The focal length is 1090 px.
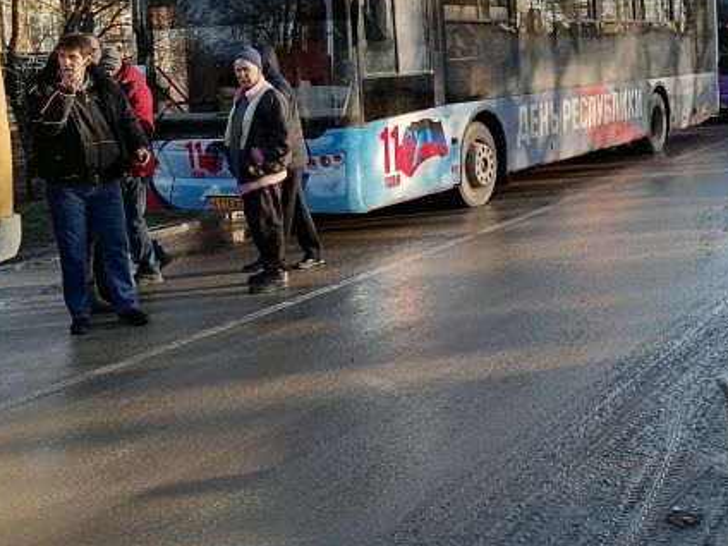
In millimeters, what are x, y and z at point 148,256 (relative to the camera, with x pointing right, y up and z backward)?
(-1715, 152, -9111)

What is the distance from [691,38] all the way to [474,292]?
12.4 meters

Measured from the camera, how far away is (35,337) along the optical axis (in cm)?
756

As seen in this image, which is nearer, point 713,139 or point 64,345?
point 64,345

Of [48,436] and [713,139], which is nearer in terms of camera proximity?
[48,436]

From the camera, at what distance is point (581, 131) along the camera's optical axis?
14.7 meters

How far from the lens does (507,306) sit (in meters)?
7.38

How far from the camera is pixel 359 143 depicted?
394 inches

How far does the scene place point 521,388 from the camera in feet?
18.3

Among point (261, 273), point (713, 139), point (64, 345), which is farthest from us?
point (713, 139)

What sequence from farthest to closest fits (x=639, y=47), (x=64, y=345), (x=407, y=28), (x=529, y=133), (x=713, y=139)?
(x=713, y=139)
(x=639, y=47)
(x=529, y=133)
(x=407, y=28)
(x=64, y=345)

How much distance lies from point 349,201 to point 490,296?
8.70ft

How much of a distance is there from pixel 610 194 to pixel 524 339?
652 cm

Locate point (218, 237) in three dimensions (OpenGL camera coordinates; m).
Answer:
(-1.43, 0.37, -11.20)

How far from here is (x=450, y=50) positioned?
454 inches

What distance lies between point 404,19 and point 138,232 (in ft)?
11.4

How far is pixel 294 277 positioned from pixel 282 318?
56.2 inches

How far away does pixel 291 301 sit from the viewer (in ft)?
26.4

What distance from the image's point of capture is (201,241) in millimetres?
11071

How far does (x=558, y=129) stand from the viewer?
14115 millimetres

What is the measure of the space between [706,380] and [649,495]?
147cm

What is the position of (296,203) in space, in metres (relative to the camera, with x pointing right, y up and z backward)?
(-0.54, 0.57, -8.95)

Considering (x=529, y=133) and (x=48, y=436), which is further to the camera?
(x=529, y=133)
